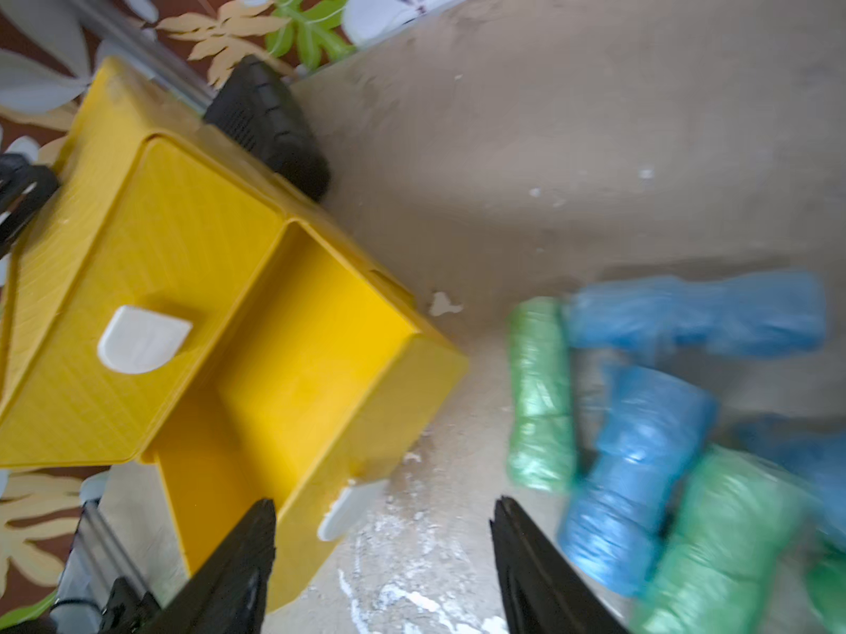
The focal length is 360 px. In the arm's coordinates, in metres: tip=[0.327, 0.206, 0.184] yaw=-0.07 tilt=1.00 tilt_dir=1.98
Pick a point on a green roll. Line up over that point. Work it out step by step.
Green roll: at (544, 447)
Spot straight below the gripper: (542, 491)
Error right in the image ≈ 0.012 m
Error up in the image ≈ 0.023 m
Image right, in the arm's axes = (cos(yaw), sin(yaw)) = (cos(-0.07), sin(-0.07)) = (0.998, -0.070)
Image up, in the arm's axes = (-sin(yaw), cos(yaw)) = (0.070, 0.998)
Move = error right · image right + error up · image up = 0.012 · (0.998, -0.070) + 0.023 · (0.070, 0.998) = (0.014, 0.022) m
Goal = tip + move = (0.327, 0.206) + (0.014, 0.022) = (0.341, 0.228) m
Length of the move = √(0.014² + 0.022²) = 0.026 m
Already lined up (within 0.02 m)? 0.026 ≥ 0.02, so no
